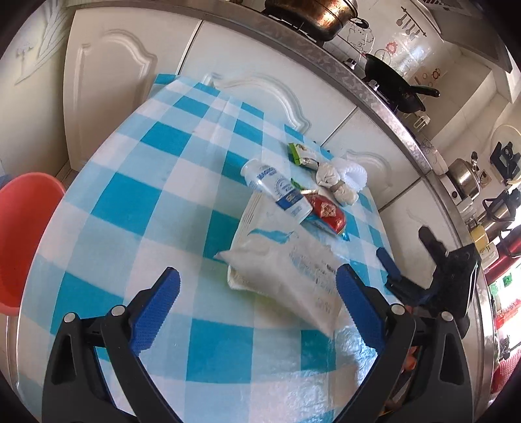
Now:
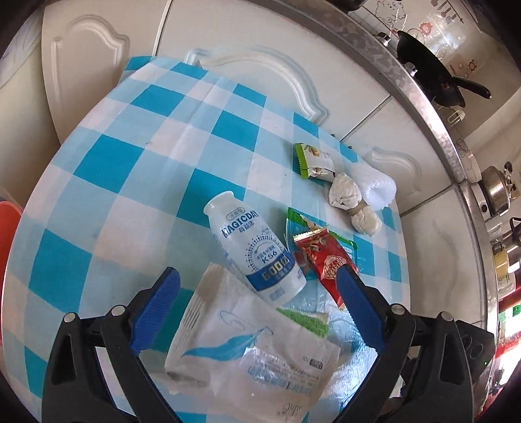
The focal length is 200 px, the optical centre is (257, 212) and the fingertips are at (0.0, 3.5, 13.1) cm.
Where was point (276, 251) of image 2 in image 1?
[291, 186]
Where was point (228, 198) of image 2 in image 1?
[256, 162]
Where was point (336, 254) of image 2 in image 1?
[327, 202]
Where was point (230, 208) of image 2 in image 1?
[259, 166]
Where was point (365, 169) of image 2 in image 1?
[341, 160]
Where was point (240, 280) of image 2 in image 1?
[273, 202]
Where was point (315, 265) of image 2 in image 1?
[315, 207]
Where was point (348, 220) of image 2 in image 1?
[332, 196]
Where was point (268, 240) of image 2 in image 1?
[286, 180]
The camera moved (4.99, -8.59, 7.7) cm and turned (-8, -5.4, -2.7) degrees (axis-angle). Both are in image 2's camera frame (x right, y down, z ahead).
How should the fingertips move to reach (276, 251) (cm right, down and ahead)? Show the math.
Same point in image 1: (291, 186)
Lens distortion: small
With the camera's turn undone = (291, 186) rotated by (8, 5.4, 2.7) degrees = (314, 158)
Parallax in y = 158 − 251 = -93 px
Pixels from centre = 158 − 212 = -54 px
Depth = (focal length × move down − pixels from centre × move ahead) / parallax = (200 × (-8.59) − (-54) × 7.7) / (-93) = (-1718 − (-415.8)) / (-93) = -1302.2 / (-93) = 14.0 cm
Right of the camera = (x − centre x) × depth / focal length = (276 − 257) × 14.0 / 200 = 1.3 cm
Down from the camera = (y − centre y) × depth / focal length = (251 − 212) × 14.0 / 200 = 2.7 cm
From the fingertips = (right, down, depth) − fingertips = (1.3, 2.7, 14.0) − (0.0, 3.5, 13.1) = (1.3, -0.8, 0.9) cm
Between the fingers? maybe
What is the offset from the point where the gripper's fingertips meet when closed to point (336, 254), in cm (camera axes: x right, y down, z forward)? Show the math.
Same point in image 1: (327, 202)
Lens distortion: small
With the camera's turn undone = (327, 202) rotated by (8, 5.4, 2.7) degrees = (351, 177)
Parallax in y = 177 − 254 = -77 px
Pixels from centre = 177 − 212 = -35 px
Depth = (focal length × move down − pixels from centre × move ahead) / parallax = (200 × (-8.59) − (-35) × 7.7) / (-77) = (-1718 − (-269.5)) / (-77) = -1448.5 / (-77) = 18.8 cm
Right of the camera ≈ 7.9 cm
Down from the camera ≈ 4.3 cm
From the fingertips = (right, down, depth) − fingertips = (7.9, 4.3, 18.8) − (0.0, 3.5, 13.1) = (7.9, 0.8, 5.7) cm
Between the fingers? no
